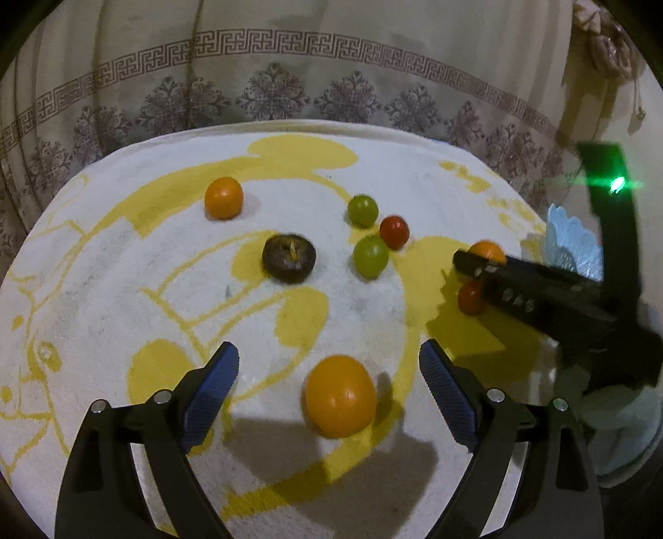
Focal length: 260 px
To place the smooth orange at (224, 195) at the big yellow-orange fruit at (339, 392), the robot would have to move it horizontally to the right in the image.
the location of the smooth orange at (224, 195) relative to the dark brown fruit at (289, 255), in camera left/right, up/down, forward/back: 0.064 meters to the left, 0.056 meters up and 0.030 meters forward
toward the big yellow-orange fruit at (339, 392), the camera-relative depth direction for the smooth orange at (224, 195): closer
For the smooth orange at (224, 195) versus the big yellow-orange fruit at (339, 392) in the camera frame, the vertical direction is up.
